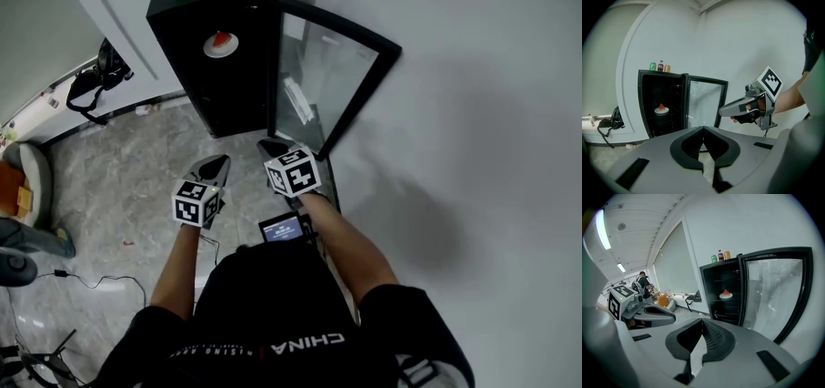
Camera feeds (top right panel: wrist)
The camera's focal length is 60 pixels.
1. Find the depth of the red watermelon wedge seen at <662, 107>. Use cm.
around 56.5 centimetres
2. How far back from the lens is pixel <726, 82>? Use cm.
around 51.6 centimetres
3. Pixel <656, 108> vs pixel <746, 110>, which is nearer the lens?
pixel <746, 110>
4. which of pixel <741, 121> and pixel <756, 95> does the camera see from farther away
pixel <741, 121>
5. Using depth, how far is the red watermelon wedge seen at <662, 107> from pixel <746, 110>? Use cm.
around 73.6 centimetres
